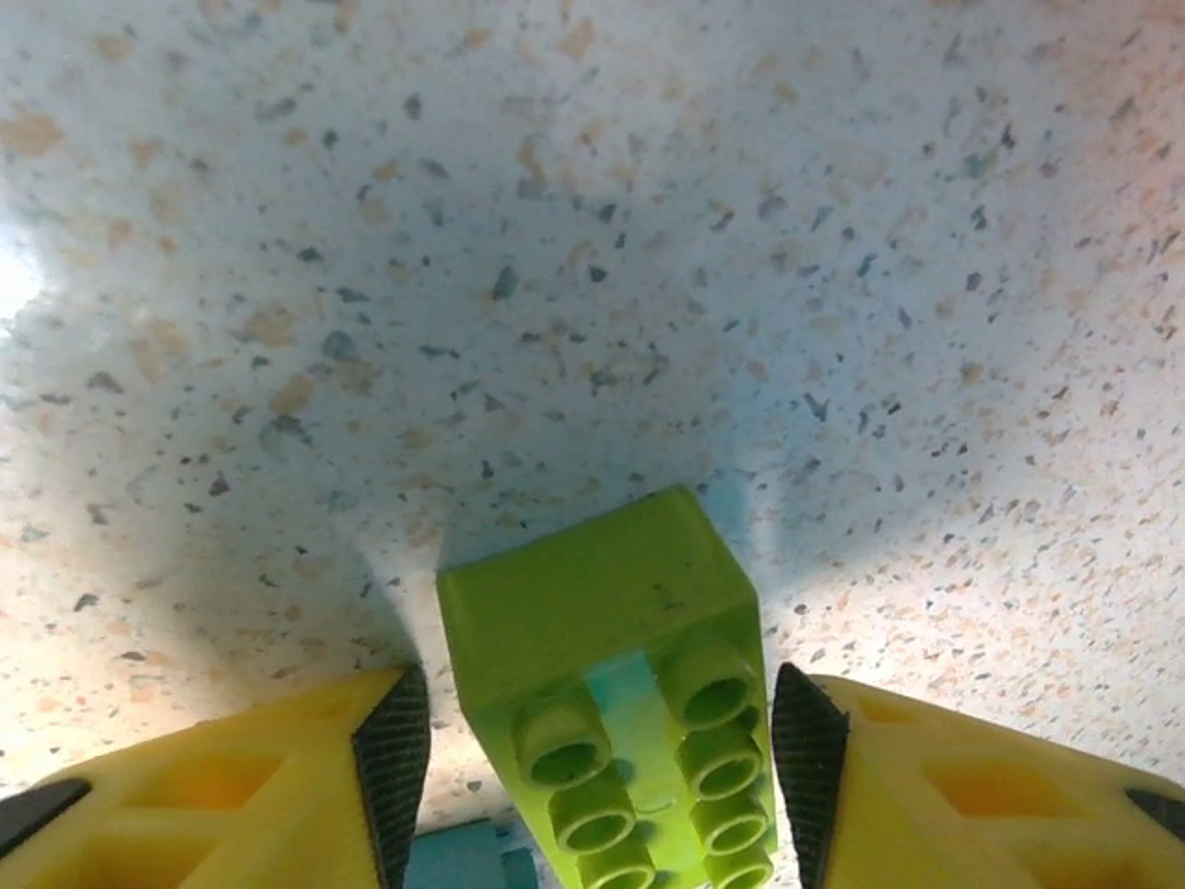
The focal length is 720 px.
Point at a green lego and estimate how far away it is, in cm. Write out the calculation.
Pixel: (606, 639)
Endpoints: (478, 736), (763, 678)
Apparent span = √((763 - 478)² + (736 - 678)²) = 291 px
Real span ≈ 2.9 cm
Distance from the camera = focal length · real span / apparent span = 720 · 2.9 / 291 = 7.2 cm
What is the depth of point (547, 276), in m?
0.067
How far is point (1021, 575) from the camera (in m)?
0.125
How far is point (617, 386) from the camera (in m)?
0.076
